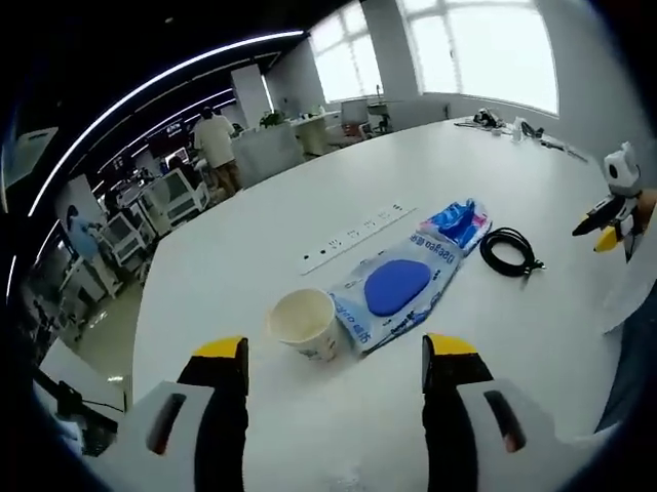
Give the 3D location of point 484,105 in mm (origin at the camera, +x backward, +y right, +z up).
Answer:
(-1508, 1537, 1442)

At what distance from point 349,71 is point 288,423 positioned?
4.118m

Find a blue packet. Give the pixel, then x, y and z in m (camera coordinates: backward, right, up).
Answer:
(455,218), at (-0.355, 0.219, 0.046)

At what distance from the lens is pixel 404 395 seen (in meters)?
0.188

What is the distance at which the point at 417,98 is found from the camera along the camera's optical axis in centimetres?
216.3

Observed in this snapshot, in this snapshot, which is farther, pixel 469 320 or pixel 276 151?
pixel 276 151

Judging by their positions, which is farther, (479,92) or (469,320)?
(479,92)

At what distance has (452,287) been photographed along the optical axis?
0.281 m

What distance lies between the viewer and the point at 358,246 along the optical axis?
39.7cm

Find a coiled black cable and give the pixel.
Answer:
(510, 251)

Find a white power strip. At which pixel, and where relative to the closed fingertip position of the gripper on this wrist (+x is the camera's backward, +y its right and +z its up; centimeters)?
[354, 234], offset (-30.4, 3.9, 6.9)

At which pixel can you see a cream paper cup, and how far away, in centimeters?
(305,321), 24.1 centimeters

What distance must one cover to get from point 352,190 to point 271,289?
355mm

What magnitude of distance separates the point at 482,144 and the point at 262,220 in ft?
3.149

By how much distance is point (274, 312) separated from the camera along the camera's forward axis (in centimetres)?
22.0

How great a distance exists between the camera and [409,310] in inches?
10.37

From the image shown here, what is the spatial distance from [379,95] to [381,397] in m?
3.396

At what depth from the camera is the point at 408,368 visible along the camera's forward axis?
212mm

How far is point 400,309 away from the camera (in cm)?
26.8

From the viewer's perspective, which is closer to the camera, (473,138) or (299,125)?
(473,138)

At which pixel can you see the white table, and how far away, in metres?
[257,256], 0.446 metres

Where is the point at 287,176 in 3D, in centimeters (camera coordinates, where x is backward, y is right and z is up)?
(-80.7, -18.8, 26.1)
